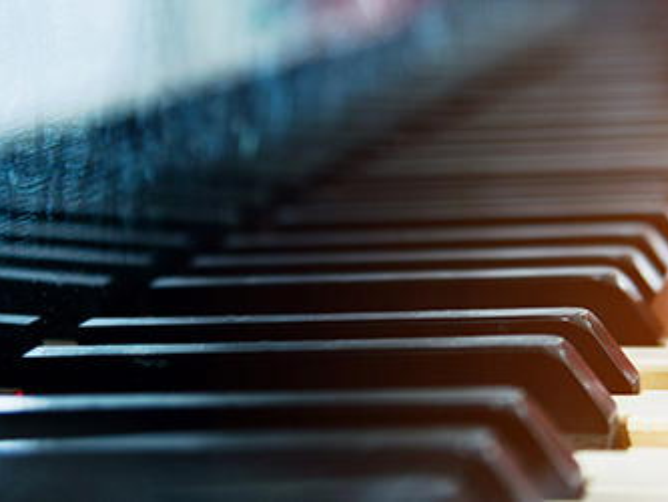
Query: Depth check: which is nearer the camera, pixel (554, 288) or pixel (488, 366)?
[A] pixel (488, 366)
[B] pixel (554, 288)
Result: A
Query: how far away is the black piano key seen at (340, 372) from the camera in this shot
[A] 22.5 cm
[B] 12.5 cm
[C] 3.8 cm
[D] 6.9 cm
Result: A
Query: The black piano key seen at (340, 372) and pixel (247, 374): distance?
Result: 1.4 cm
